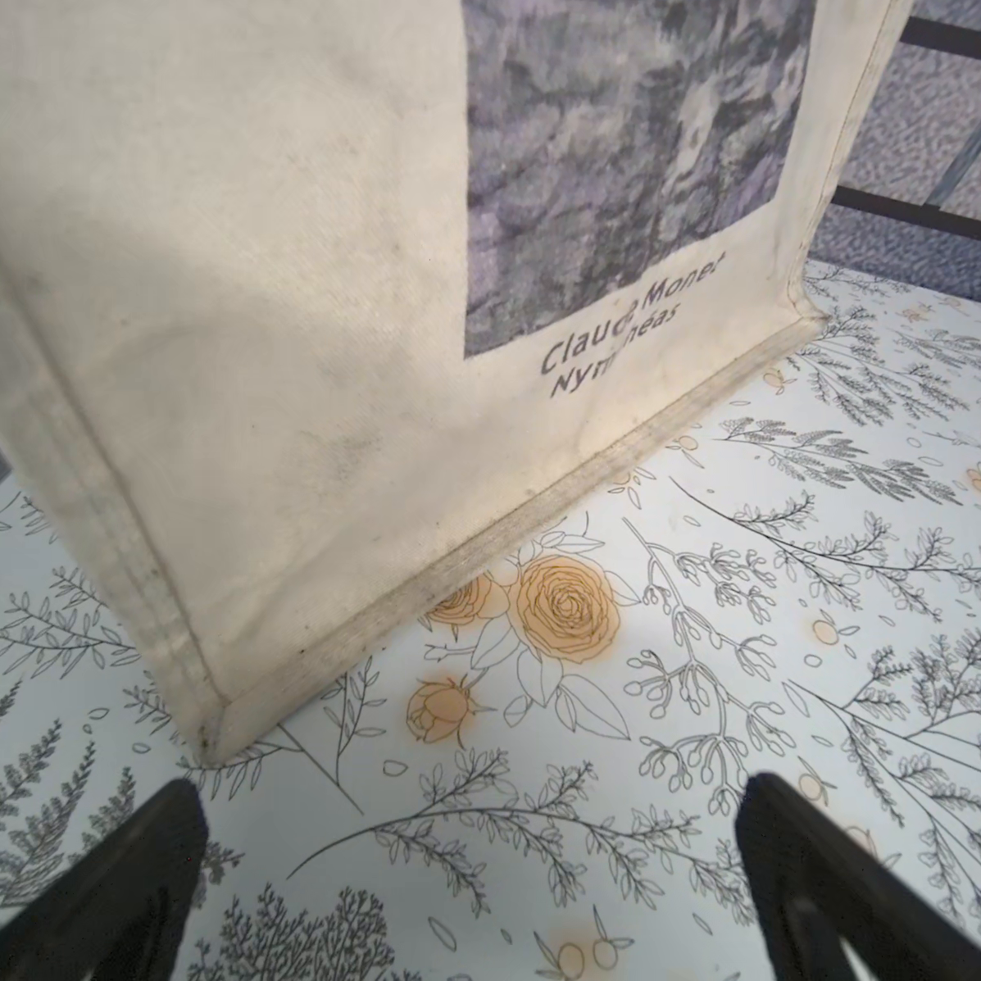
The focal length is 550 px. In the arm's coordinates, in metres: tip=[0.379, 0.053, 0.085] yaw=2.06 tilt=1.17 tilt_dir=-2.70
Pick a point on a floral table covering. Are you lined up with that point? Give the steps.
Floral table covering: pixel (902, 593)
Spot straight below the gripper: (437, 863)
Error right in the picture ≈ 0.180 m
Error up in the picture ≈ 0.084 m
Picture right, in the arm's axes = (cos(yaw), sin(yaw)) = (cos(2.06), sin(2.06)) = (-0.470, 0.883)
Picture up, in the arm's axes = (-sin(yaw), cos(yaw)) = (-0.883, -0.470)
Move = error right × picture right + error up × picture up = 0.180 × (-0.470, 0.883) + 0.084 × (-0.883, -0.470) = (-0.159, 0.119) m
Goal = tip + move = (0.379, 0.053) + (-0.159, 0.119) = (0.220, 0.172) m
Distance to move = √((-0.159)² + 0.119²) = 0.199 m
Lined up (within 0.02 m)? 0.199 ≥ 0.02, so no
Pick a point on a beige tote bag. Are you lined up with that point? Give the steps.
Beige tote bag: pixel (323, 272)
Spot straight below the gripper: (437, 863)
Error right in the picture ≈ -0.033 m
Error up in the picture ≈ 0.075 m
Picture right, in the arm's axes = (cos(yaw), sin(yaw)) = (cos(2.06), sin(2.06)) = (-0.470, 0.883)
Picture up, in the arm's axes = (-sin(yaw), cos(yaw)) = (-0.883, -0.470)
Move = error right × picture right + error up × picture up = -0.033 × (-0.470, 0.883) + 0.075 × (-0.883, -0.470) = (-0.051, -0.064) m
Goal = tip + move = (0.379, 0.053) + (-0.051, -0.064) = (0.328, -0.011) m
Distance to move = √((-0.051)² + (-0.064)²) = 0.082 m
Lined up (within 0.02 m)? 0.082 ≥ 0.02, so no
